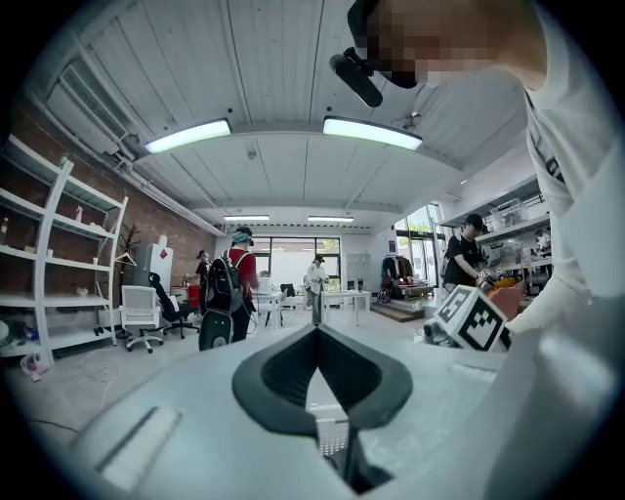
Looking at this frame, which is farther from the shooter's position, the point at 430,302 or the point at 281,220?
the point at 281,220

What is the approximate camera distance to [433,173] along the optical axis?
86.98 inches

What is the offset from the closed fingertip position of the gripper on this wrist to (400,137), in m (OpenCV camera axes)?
(0.967, -1.323, 1.171)

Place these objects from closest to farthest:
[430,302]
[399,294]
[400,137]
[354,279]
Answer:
[400,137], [430,302], [399,294], [354,279]

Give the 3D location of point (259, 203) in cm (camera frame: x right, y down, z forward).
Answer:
(-129.9, -108.9, 328.3)

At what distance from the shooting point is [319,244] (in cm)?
524.4

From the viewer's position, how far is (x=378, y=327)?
8.778 feet

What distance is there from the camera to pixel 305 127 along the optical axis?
58.05 inches

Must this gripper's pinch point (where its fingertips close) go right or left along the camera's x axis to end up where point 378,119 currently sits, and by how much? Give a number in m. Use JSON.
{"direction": "right", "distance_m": 0.790}

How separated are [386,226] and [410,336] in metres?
3.482

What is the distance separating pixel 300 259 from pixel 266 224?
1.733 metres

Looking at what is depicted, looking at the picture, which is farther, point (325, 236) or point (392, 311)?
point (325, 236)

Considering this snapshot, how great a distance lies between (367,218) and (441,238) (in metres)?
4.605

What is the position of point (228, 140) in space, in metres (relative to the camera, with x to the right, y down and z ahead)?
(-1.223, -1.557, 1.632)

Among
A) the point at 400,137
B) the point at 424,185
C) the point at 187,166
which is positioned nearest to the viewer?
the point at 400,137

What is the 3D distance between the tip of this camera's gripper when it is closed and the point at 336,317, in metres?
3.991

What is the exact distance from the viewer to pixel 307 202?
3.399 meters

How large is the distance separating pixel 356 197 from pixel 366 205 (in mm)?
416

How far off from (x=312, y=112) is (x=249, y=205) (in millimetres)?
2484

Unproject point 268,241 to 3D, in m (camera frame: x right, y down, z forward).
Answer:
(-1.645, -0.281, 5.112)

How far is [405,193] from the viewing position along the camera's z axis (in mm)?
3076

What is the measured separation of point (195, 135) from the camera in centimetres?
111.1

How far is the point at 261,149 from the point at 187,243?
329.2cm

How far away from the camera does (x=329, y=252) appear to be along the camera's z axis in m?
5.233

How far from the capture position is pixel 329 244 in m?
5.281

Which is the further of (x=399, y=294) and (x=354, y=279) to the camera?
(x=354, y=279)

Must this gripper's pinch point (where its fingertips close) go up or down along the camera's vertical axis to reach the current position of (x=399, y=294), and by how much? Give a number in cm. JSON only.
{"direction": "down", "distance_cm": 134.5}
